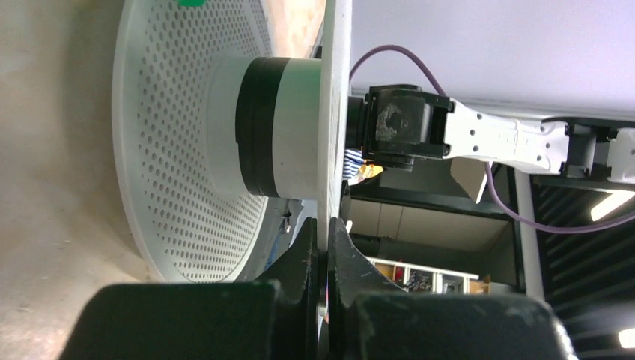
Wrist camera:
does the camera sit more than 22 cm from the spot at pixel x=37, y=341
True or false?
False
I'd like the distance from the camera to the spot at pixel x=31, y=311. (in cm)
10 cm
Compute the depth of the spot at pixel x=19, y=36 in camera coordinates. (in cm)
9 cm
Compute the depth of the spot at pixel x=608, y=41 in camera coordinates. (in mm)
553 mm
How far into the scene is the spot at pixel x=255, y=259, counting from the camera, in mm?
288 mm
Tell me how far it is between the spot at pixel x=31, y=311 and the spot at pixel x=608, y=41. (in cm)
79 cm
